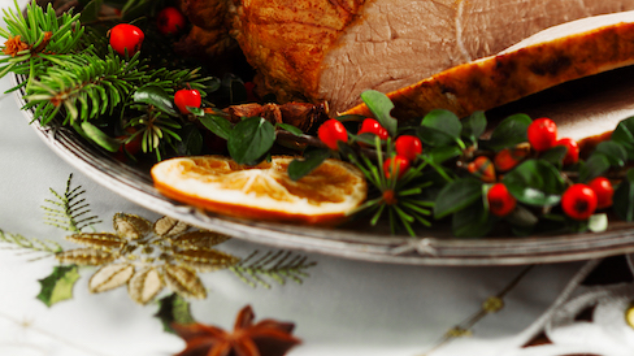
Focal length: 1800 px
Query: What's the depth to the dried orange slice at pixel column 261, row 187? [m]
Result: 0.538m or so.
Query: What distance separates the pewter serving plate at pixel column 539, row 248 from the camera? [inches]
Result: I'd estimate 20.2in.
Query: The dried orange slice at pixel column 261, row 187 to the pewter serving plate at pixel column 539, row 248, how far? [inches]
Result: Looks like 3.5in.
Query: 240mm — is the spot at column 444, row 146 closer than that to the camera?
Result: No
